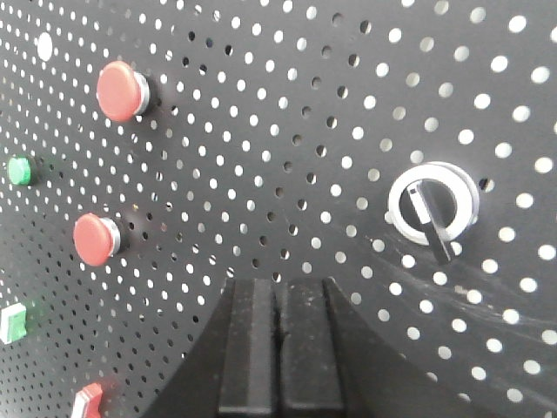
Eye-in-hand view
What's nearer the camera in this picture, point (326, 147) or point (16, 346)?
Between point (326, 147) and point (16, 346), the one that comes first in depth is point (326, 147).
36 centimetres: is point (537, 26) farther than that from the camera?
No.
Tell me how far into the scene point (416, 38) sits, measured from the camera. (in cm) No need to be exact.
Point (416, 38) is at a depth of 20 centimetres.
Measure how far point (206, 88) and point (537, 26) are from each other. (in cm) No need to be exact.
Measured in 3D, the distance from point (206, 88) to point (537, 26) is 18 centimetres.
